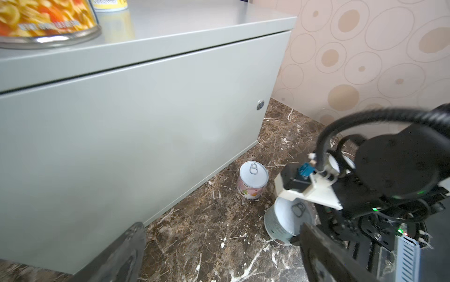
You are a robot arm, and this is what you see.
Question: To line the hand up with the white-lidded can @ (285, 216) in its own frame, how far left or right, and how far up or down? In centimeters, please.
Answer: Right: 11.9 cm, down: 16.2 cm

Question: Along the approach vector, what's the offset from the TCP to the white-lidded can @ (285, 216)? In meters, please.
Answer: 0.140 m

